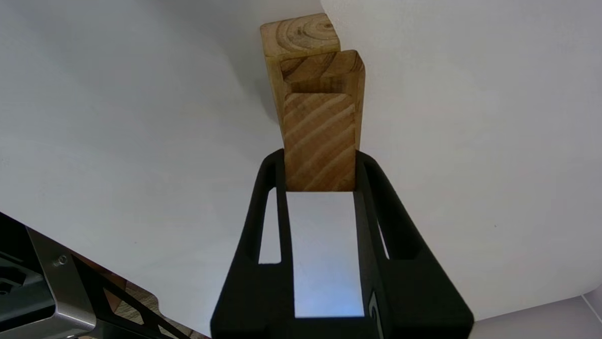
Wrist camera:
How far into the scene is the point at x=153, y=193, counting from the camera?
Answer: about 20.5 centimeters
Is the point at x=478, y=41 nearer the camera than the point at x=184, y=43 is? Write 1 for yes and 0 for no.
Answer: 0
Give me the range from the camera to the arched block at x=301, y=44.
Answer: about 12.3 centimeters
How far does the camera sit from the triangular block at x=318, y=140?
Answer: about 10.6 centimeters
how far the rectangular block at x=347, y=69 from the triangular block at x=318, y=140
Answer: about 2.7 centimeters
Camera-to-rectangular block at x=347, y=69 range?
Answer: about 11.2 centimeters
